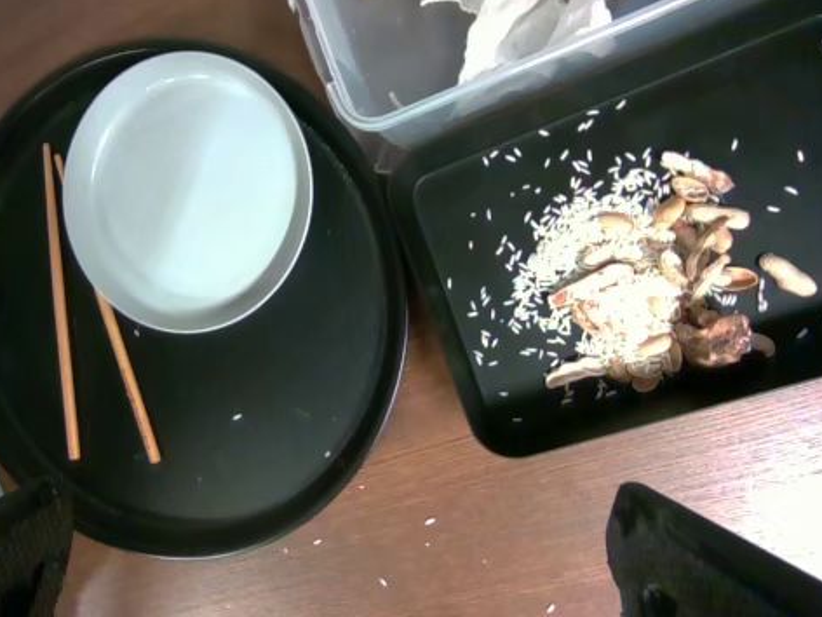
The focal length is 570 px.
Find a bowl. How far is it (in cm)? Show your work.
Position in the image: (188, 189)
Opposite edges: (188, 53), (188, 332)
Apparent size = 332 - 53 = 279 px
Real size ≈ 18.7 cm
Distance = focal length · real size / apparent size = 570 · 18.7 / 279 = 38.2 cm
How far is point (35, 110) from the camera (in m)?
0.42
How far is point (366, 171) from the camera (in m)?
0.35
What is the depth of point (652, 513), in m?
0.08
